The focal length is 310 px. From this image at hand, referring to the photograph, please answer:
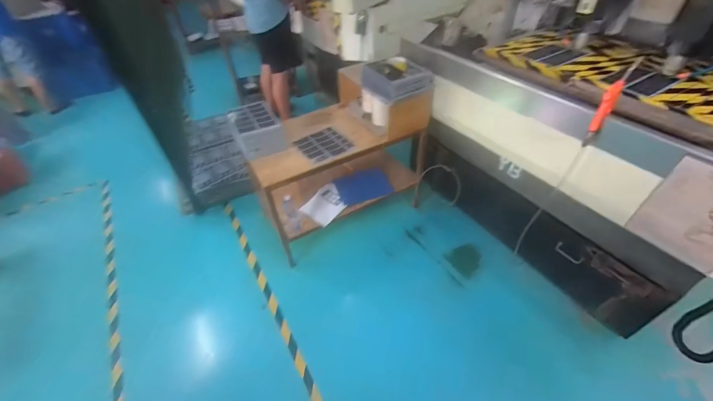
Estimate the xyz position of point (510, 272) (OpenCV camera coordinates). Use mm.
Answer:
(804, 377, 1607)

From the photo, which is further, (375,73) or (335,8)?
(335,8)

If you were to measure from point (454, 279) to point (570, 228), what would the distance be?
707 millimetres

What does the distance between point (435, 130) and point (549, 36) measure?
69.3 centimetres

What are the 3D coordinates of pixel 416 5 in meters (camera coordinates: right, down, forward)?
(0.404, -1.306, 2.061)

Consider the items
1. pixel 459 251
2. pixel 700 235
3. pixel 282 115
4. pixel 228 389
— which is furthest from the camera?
pixel 282 115

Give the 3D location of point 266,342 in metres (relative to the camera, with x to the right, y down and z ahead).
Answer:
(-0.436, 0.687, 1.483)

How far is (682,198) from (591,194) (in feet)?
0.702

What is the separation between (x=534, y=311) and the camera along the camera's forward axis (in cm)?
155.9

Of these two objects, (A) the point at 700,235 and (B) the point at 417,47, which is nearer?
(A) the point at 700,235

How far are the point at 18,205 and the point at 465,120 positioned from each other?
8.499 ft

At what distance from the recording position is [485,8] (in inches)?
66.20

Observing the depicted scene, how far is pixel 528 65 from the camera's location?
1356mm

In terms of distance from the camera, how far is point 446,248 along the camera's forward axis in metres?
1.810

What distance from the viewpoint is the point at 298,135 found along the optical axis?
1611 mm

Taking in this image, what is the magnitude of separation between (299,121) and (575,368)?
1.828 metres

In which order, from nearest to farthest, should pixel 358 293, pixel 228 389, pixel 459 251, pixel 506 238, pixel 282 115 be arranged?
pixel 228 389 < pixel 506 238 < pixel 459 251 < pixel 358 293 < pixel 282 115

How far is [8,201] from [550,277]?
118.37 inches

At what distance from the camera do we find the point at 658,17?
1217 mm

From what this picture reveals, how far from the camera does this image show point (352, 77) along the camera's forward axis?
1561 millimetres

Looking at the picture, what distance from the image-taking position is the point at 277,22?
2326 mm

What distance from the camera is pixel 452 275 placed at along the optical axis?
177.1 cm

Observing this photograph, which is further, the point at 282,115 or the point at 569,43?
the point at 282,115
